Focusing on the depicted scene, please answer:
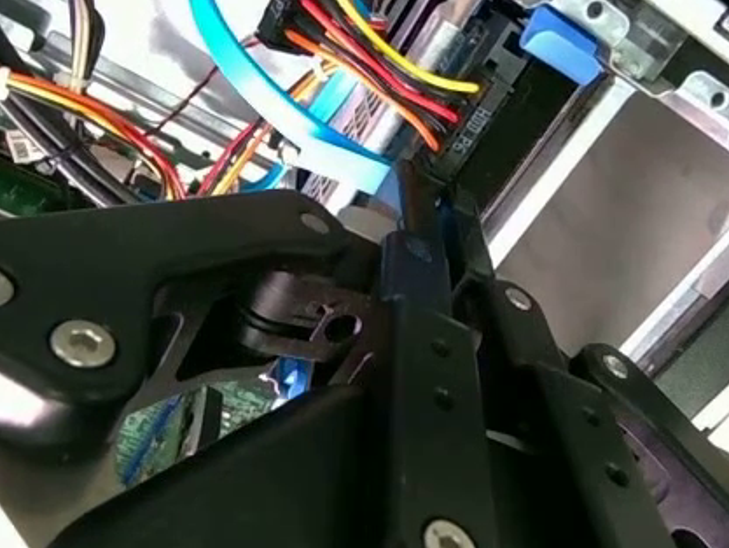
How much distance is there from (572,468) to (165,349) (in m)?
0.055

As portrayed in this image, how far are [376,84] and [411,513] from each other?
0.104 metres

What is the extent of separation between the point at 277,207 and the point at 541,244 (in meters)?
0.185

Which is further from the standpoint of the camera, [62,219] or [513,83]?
[513,83]

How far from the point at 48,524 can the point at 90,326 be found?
0.065 ft

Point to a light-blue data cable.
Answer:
(226, 35)

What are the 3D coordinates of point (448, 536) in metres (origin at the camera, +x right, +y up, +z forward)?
(0.008, -0.025, 0.066)

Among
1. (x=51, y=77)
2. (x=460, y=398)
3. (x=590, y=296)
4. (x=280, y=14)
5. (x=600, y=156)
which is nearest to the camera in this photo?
(x=460, y=398)

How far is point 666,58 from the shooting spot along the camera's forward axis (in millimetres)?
143

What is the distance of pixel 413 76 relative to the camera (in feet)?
0.496

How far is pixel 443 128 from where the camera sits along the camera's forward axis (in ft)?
0.509

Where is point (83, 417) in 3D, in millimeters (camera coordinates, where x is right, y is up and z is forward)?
(-28, -14, 68)

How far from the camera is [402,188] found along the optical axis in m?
0.145

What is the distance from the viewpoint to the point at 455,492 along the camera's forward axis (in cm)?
7.1

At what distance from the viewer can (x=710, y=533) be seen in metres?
0.098

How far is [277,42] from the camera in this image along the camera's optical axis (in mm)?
149

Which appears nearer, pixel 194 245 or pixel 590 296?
pixel 194 245

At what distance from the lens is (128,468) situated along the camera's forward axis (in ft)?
1.254
